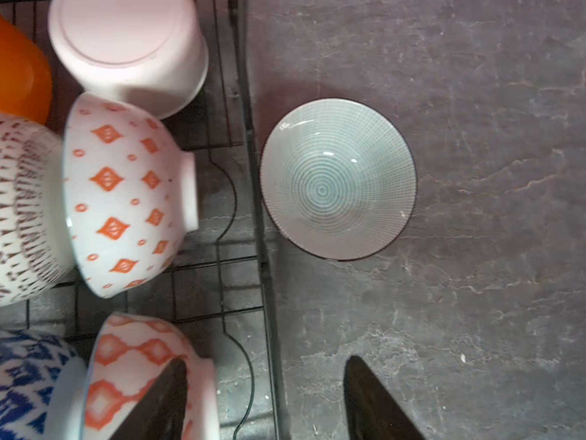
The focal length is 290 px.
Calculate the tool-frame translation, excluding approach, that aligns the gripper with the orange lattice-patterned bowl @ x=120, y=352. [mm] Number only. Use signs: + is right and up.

[-68, -36]

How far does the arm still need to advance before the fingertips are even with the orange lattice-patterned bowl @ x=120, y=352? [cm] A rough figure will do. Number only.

4

